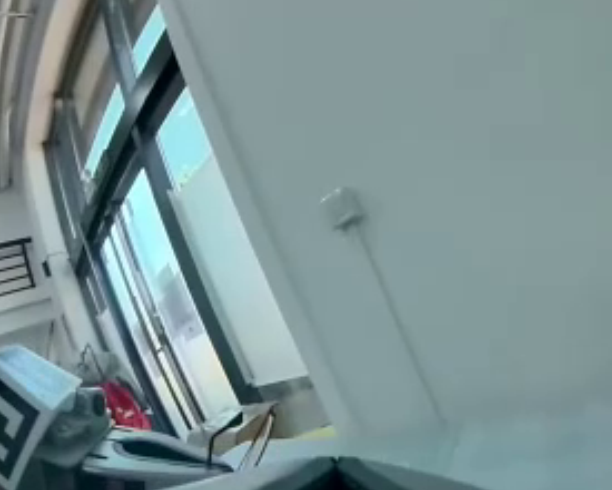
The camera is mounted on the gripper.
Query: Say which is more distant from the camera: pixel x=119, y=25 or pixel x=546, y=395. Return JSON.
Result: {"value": "pixel x=119, y=25"}
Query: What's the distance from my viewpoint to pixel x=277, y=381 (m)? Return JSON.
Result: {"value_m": 1.739}
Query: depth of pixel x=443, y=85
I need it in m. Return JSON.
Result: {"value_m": 0.669}
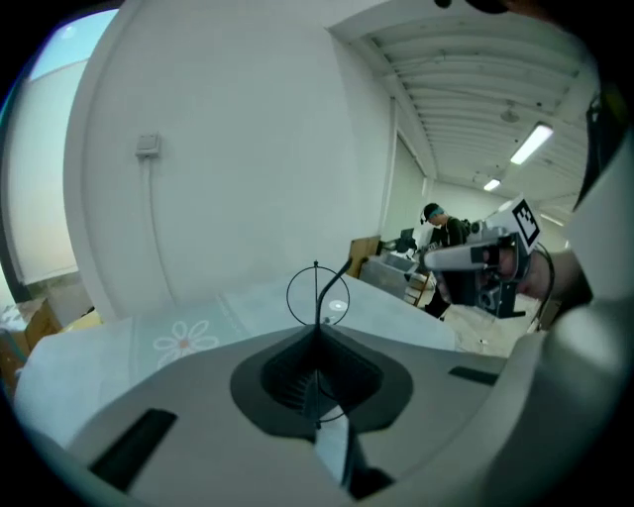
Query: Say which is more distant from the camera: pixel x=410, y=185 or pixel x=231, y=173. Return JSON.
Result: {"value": "pixel x=410, y=185"}
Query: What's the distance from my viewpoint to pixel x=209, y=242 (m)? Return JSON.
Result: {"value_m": 0.553}
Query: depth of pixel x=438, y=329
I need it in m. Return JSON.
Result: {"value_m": 0.328}
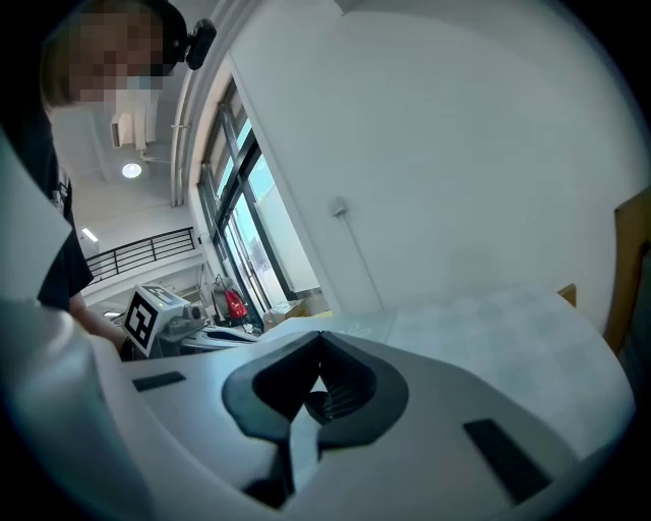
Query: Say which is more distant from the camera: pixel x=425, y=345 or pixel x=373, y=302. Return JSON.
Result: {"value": "pixel x=373, y=302"}
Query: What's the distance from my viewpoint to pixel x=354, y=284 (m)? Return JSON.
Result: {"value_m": 0.882}
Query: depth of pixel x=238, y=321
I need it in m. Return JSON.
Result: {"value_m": 2.570}
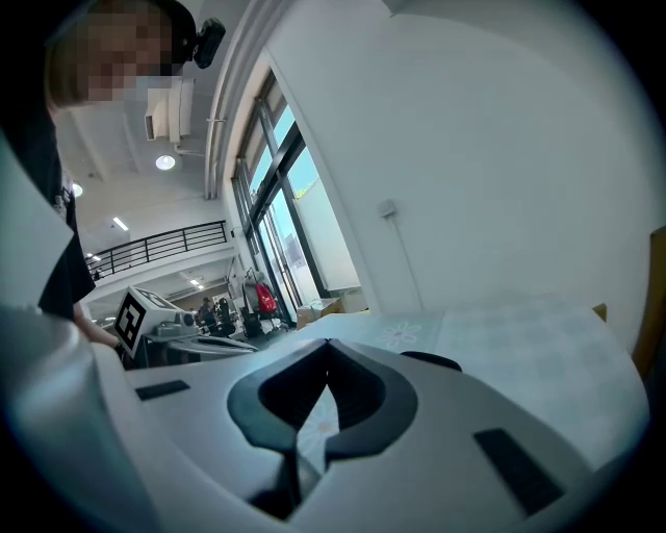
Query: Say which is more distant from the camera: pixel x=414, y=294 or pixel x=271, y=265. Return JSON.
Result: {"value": "pixel x=271, y=265"}
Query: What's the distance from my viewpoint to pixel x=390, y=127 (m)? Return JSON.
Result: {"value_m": 0.646}
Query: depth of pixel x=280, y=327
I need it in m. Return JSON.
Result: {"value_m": 3.047}
